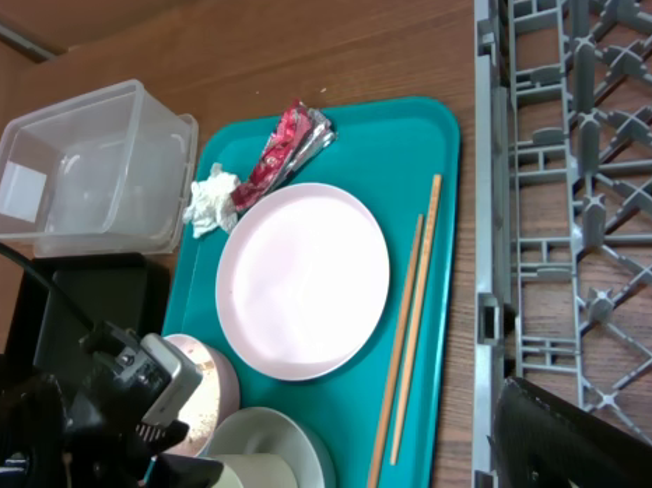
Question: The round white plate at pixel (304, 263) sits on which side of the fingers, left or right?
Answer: right

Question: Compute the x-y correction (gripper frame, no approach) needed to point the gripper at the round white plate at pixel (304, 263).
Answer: 2.4 cm right and 13.7 cm down

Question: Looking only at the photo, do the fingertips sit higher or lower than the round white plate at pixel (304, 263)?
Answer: lower

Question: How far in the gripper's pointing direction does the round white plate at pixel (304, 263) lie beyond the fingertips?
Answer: approx. 31.9 cm

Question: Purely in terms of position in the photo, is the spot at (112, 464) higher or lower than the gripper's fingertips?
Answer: lower

